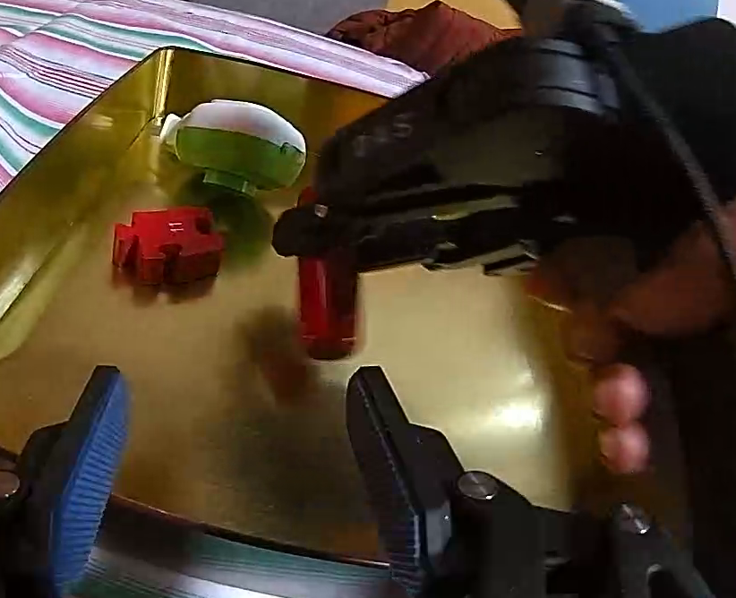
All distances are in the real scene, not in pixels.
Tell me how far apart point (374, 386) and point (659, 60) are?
85 mm

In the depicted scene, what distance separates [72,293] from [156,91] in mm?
156

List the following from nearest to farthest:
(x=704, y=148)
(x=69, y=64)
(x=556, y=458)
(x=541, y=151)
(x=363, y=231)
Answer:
1. (x=704, y=148)
2. (x=541, y=151)
3. (x=363, y=231)
4. (x=556, y=458)
5. (x=69, y=64)

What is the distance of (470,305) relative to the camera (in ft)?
0.93

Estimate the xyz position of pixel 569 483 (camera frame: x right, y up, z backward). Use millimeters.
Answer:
(92, -82, -225)

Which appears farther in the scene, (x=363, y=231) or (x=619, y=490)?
(x=619, y=490)

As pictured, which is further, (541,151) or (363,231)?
(363,231)

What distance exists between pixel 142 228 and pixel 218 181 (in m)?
0.06

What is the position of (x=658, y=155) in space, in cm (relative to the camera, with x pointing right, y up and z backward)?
(5.5, 2.4, -9.0)

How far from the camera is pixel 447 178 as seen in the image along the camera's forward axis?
122mm

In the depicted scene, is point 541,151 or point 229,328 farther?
point 229,328

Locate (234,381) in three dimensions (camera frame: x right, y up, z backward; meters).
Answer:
(-0.049, -0.031, -0.200)

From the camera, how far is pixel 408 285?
10.83 inches

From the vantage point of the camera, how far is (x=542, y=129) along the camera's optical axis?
99 millimetres

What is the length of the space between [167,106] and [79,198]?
111 millimetres

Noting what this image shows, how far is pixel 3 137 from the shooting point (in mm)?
237

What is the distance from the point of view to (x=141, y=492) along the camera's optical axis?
15.6 centimetres

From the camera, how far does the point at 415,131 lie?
114mm

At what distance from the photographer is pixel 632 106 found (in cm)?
9.1

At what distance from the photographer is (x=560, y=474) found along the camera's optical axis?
0.23m

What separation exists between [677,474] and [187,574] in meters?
0.13

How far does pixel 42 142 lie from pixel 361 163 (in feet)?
0.74

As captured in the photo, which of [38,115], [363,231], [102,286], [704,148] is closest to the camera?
[704,148]
